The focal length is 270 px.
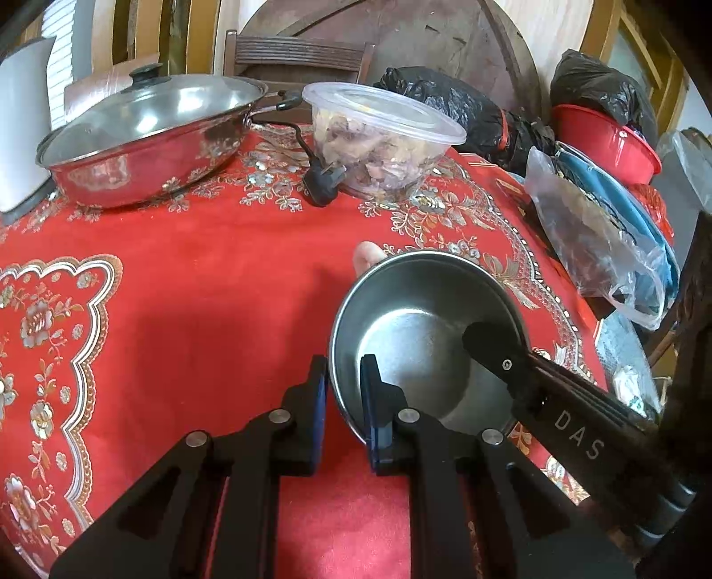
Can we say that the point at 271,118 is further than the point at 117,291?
Yes

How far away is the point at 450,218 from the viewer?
0.911ft

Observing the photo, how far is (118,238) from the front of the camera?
17.4 centimetres

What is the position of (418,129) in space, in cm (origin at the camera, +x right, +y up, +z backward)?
(6.2, 13.3, -19.0)

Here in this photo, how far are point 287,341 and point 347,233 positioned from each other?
11.1cm

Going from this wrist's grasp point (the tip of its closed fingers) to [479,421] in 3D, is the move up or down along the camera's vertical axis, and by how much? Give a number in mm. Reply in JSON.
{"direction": "down", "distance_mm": 36}

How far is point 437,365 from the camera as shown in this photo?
144mm

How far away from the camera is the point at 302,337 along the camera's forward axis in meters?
0.162

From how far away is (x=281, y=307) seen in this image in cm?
17.1

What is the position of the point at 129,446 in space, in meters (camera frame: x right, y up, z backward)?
(-0.115, -0.083, -0.097)

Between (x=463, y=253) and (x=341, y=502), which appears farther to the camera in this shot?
(x=463, y=253)

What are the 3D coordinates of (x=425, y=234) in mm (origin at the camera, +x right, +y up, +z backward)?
(79, 54, -249)

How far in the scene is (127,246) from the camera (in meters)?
0.172

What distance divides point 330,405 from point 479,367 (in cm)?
8.7

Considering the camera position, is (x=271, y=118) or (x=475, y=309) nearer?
(x=475, y=309)

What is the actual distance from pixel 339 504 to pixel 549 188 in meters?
0.418

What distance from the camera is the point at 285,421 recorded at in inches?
2.99

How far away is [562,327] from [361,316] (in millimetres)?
236

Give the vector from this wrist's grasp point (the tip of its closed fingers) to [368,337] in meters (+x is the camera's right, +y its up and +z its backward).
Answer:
(0.014, 0.011, -0.012)

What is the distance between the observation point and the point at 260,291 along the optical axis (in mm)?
175

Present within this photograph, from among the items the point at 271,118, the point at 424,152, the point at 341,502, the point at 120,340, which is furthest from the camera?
the point at 271,118

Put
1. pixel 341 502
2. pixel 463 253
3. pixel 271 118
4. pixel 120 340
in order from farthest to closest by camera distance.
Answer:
pixel 271 118, pixel 463 253, pixel 120 340, pixel 341 502

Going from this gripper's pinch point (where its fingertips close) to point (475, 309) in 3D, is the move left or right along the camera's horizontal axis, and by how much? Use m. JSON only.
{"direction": "right", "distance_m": 0.073}

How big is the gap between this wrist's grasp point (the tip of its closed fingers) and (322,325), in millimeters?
44

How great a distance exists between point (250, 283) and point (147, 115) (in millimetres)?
298

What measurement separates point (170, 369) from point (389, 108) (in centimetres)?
28.5

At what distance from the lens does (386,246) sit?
0.744ft
